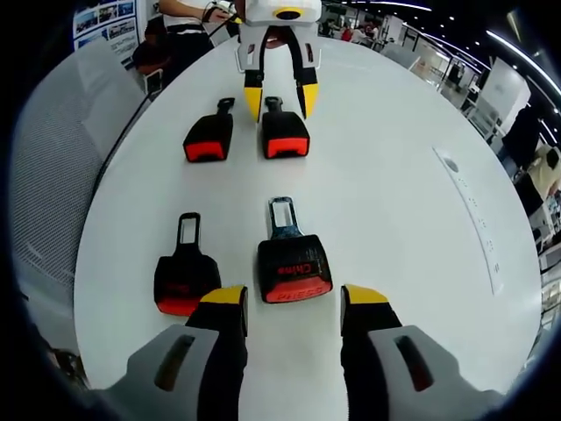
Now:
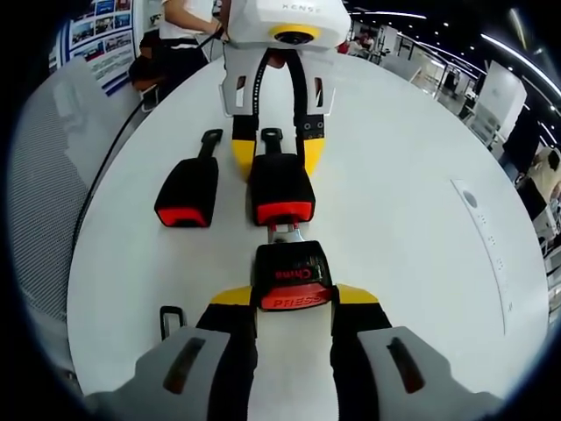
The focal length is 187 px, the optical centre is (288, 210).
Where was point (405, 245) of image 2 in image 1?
[386, 184]
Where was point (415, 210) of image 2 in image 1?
[397, 162]
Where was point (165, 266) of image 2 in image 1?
[186, 190]
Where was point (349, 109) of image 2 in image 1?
[344, 86]
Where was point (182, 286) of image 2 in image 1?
[201, 202]
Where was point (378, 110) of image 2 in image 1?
[371, 89]
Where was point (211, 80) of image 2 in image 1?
[220, 61]
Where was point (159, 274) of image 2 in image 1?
[180, 196]
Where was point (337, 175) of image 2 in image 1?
[329, 131]
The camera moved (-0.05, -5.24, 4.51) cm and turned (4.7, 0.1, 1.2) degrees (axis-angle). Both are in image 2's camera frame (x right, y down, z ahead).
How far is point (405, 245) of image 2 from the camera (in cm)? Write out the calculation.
Same point in image 1: (386, 184)
Lens distortion: too large to triangulate
Estimated depth ≈ 16.2 cm
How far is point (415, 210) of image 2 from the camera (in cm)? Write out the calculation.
Same point in image 1: (397, 162)
Lens distortion: too large to triangulate
Estimated depth ≈ 19.1 cm
